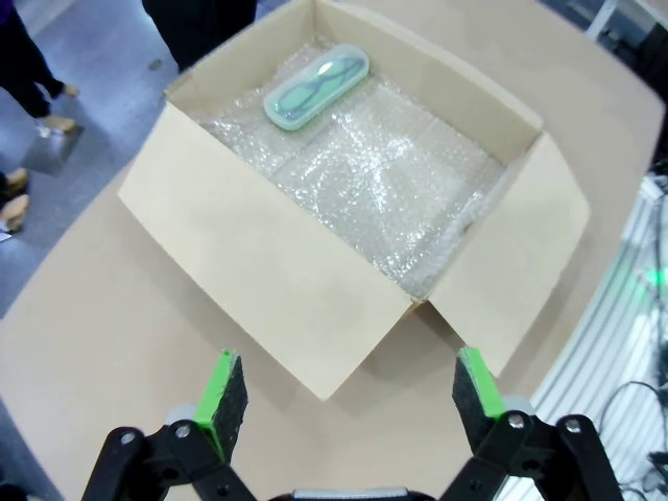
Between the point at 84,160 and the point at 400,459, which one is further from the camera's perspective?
the point at 84,160

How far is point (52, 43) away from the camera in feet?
5.95

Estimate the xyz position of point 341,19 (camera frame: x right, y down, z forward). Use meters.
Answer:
(0.011, -0.319, 0.441)

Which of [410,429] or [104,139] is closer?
[410,429]

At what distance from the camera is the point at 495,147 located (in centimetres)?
44.7

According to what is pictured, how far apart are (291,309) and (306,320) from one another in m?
0.02

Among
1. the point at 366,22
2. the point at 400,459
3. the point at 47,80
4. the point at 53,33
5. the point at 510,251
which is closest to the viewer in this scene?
the point at 510,251

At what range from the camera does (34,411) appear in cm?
36.7

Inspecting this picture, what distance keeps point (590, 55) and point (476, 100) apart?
1.361 ft

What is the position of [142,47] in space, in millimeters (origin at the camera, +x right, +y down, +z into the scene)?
(-1089, -1188, 1728)

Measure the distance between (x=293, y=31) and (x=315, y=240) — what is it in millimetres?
330

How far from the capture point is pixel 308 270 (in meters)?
0.34

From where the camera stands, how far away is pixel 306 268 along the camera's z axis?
0.34 m

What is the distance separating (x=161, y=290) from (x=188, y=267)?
0.267 ft

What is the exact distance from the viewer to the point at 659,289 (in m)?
0.57

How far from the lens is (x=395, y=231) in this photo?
43.0 cm

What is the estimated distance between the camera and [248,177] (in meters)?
0.35

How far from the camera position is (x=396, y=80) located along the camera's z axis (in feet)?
1.56

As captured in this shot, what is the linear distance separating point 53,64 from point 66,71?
8.43 inches

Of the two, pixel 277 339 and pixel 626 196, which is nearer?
pixel 277 339

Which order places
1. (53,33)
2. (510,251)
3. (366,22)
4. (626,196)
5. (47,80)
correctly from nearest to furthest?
(510,251)
(366,22)
(626,196)
(47,80)
(53,33)

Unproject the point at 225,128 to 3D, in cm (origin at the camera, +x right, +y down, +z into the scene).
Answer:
(-14.1, -16.6, 46.2)

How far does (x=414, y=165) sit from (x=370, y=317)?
22.4 centimetres
